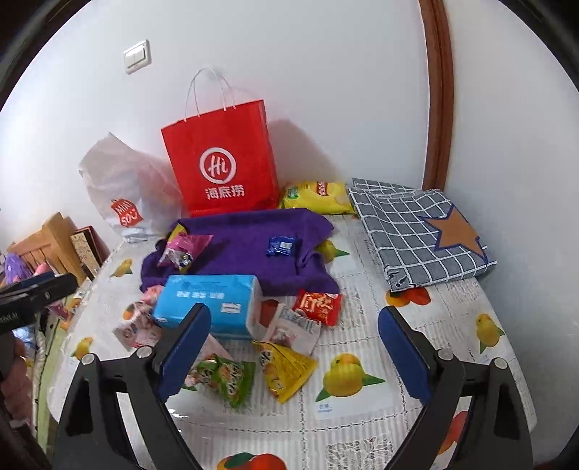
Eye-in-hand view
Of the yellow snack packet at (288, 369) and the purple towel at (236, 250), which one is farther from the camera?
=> the purple towel
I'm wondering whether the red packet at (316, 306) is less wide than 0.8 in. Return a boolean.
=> false
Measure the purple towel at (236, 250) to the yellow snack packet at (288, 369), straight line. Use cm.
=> about 28 cm
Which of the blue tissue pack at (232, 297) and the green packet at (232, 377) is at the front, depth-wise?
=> the green packet
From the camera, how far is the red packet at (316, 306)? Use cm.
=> about 31 cm
